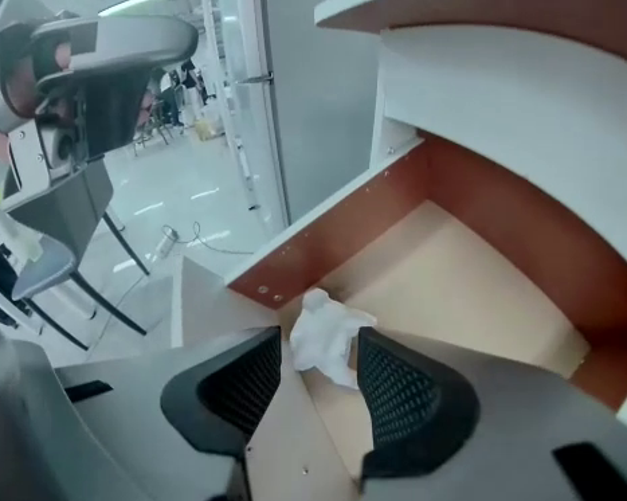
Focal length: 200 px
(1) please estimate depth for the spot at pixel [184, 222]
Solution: 119.6 cm
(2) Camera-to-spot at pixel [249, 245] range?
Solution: 103.2 cm
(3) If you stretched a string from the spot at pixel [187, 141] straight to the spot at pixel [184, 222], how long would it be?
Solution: 167.2 cm
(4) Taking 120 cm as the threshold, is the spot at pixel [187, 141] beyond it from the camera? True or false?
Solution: true
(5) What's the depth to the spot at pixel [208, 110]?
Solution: 167.7 cm
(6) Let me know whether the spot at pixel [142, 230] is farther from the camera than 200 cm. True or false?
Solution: false
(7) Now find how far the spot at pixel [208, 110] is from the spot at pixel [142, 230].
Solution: 139.8 cm
